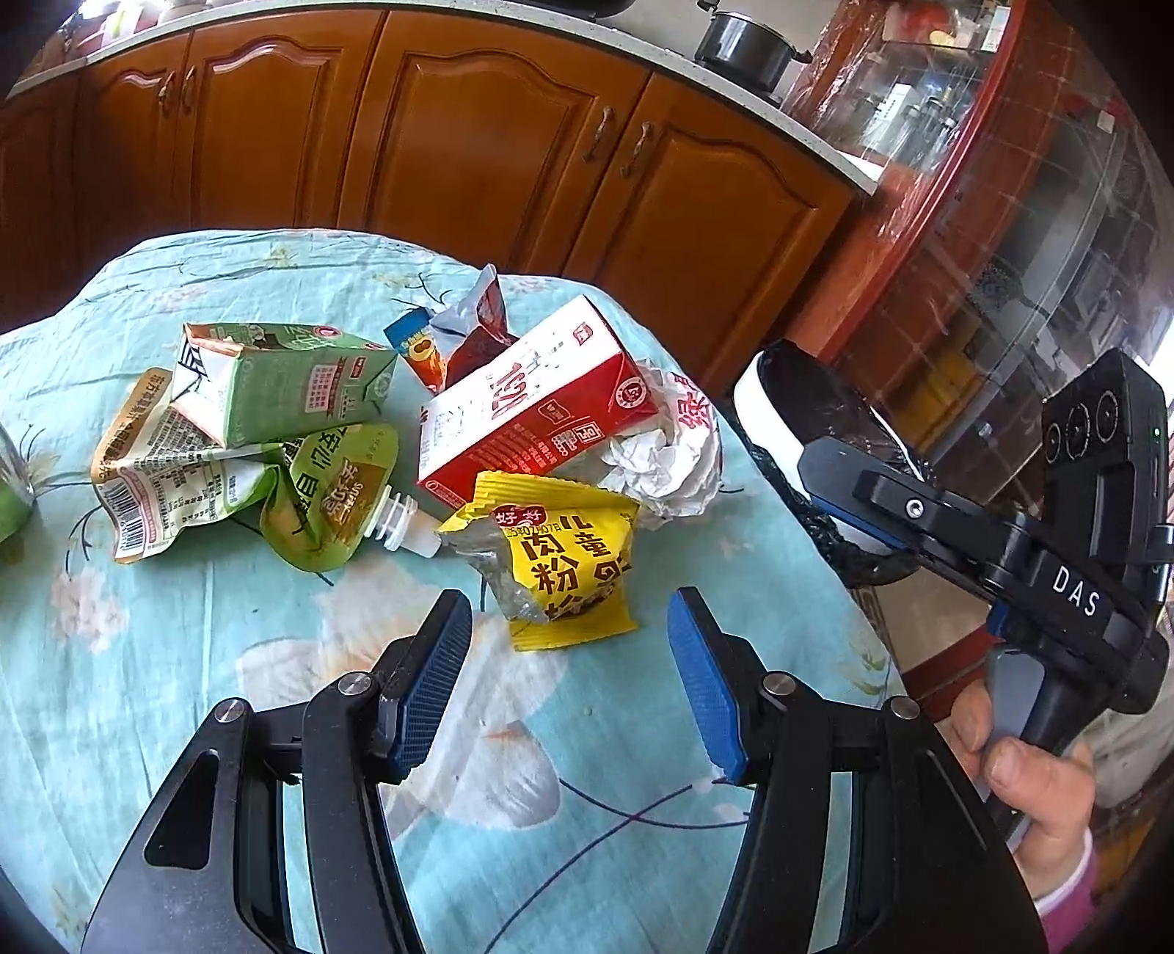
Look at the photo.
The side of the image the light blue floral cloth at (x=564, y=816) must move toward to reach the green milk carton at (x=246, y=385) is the left.
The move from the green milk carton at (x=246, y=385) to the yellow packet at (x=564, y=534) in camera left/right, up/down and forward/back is 94 millimeters to the right, 44 millimeters down and 29 millimeters forward.
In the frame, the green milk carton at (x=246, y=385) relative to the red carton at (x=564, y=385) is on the left.
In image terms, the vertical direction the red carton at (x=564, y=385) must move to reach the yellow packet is down.
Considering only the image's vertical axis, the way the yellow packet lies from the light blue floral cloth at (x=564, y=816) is up.
